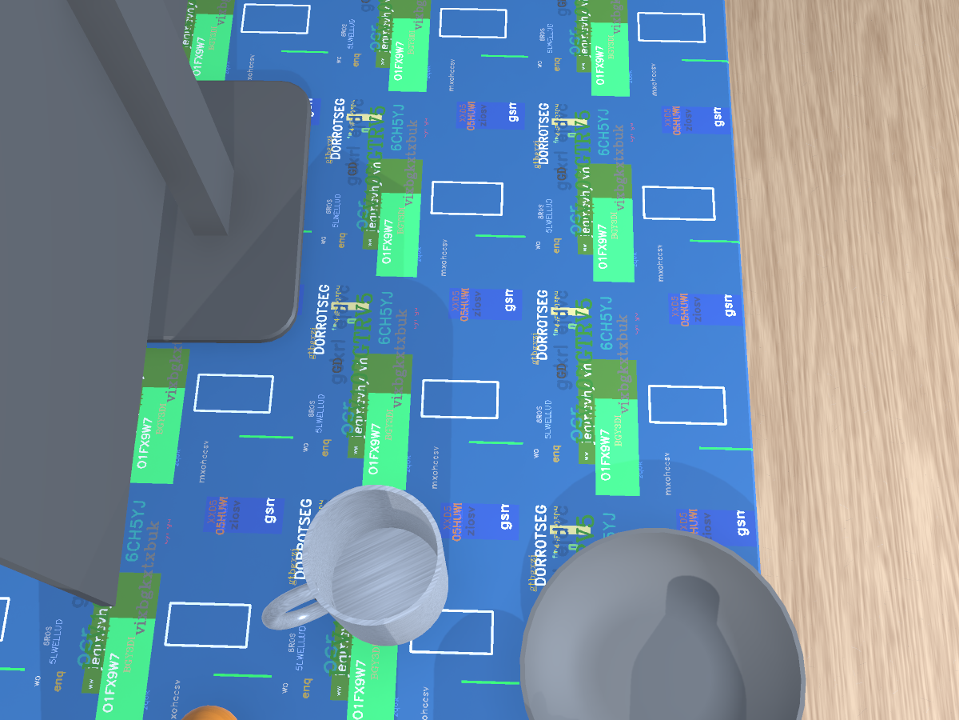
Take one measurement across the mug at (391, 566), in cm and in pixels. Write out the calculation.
True size ≈ 8.5 cm
Endpoints: (302, 553), (447, 575)
Apparent size = √((447 − 302)² + (575 − 553)²) = 147 px
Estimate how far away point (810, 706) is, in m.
1.375
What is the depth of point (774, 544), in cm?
144.7
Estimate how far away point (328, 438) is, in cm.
76.1
